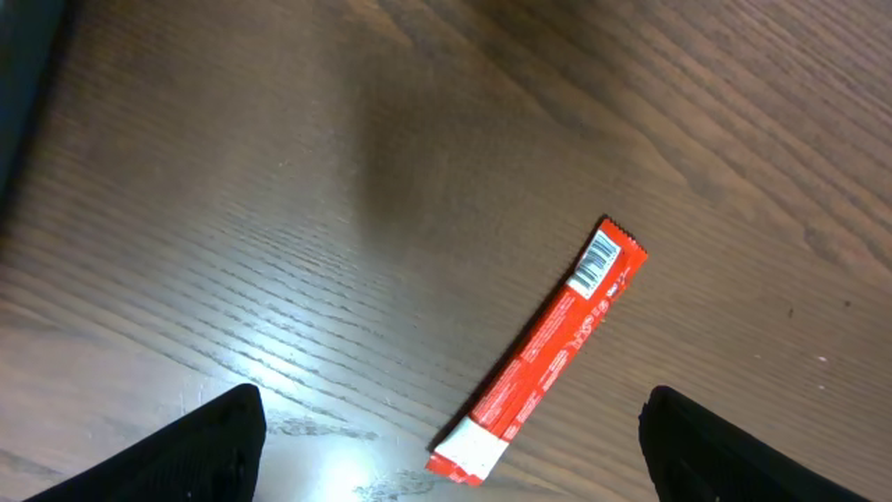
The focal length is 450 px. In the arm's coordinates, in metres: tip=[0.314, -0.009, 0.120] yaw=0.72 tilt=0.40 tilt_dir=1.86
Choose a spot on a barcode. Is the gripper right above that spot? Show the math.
Barcode: at (600, 258)
Going straight down, the gripper lands at: (400, 295)
Gap right in the image ≈ 0.100 m
Gap up in the image ≈ 0.019 m
Image right, in the arm's axes = (cos(yaw), sin(yaw)) = (cos(0.72), sin(0.72)) = (0.752, 0.659)
Image up, in the arm's axes = (-sin(yaw), cos(yaw)) = (-0.659, 0.752)
Move = gap right × image right + gap up × image up = 0.100 × (0.752, 0.659) + 0.019 × (-0.659, 0.752) = (0.063, 0.080) m
Goal = tip + move = (0.314, -0.009) + (0.063, 0.080) = (0.377, 0.071) m
Distance to move = √(0.063² + 0.080²) = 0.102 m
Lined up (within 0.02 m)? 0.102 ≥ 0.02, so no
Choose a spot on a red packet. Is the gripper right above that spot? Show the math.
Red packet: at (466, 455)
Going straight down, the gripper lands at: (400, 295)
Gap right in the image ≈ 0.032 m
Gap up in the image ≈ -0.083 m
Image right, in the arm's axes = (cos(yaw), sin(yaw)) = (cos(0.72), sin(0.72)) = (0.752, 0.659)
Image up, in the arm's axes = (-sin(yaw), cos(yaw)) = (-0.659, 0.752)
Move = gap right × image right + gap up × image up = 0.032 × (0.752, 0.659) + (-0.083) × (-0.659, 0.752) = (0.079, -0.041) m
Goal = tip + move = (0.314, -0.009) + (0.079, -0.041) = (0.393, -0.050) m
Distance to move = √(0.079² + (-0.041)²) = 0.089 m
Lined up (within 0.02 m)? 0.089 ≥ 0.02, so no
